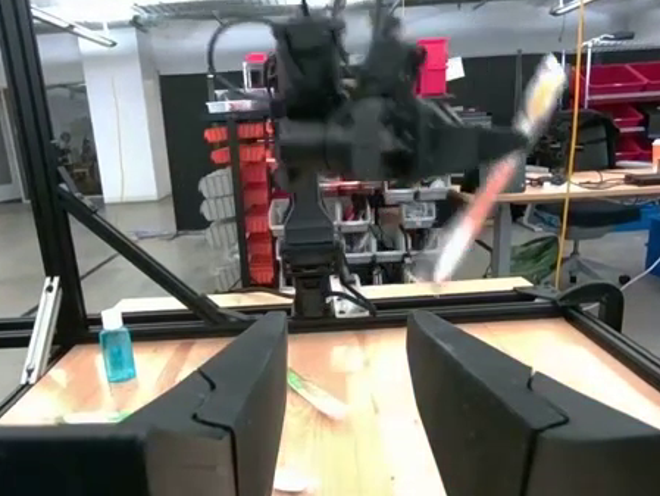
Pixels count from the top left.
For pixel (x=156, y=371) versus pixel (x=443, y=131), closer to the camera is pixel (x=443, y=131).
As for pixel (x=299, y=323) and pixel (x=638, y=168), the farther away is pixel (x=638, y=168).
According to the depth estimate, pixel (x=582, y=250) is 354.0 centimetres from the camera.
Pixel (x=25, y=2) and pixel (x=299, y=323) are 55.4 centimetres apart.
